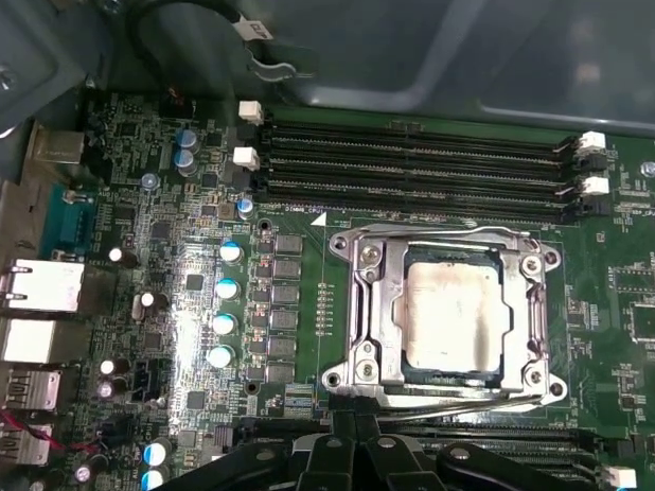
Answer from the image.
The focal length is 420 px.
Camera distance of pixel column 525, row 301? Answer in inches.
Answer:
Around 6.9 in.
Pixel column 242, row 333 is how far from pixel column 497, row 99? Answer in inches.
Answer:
approx 5.8 in
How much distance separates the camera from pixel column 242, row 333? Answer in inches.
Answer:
I'd say 6.7 in.
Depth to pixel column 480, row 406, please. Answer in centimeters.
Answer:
It's roughly 17.0 cm from the lens.
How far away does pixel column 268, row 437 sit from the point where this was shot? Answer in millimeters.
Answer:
Maybe 158 mm.
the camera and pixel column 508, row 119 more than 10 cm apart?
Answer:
Yes
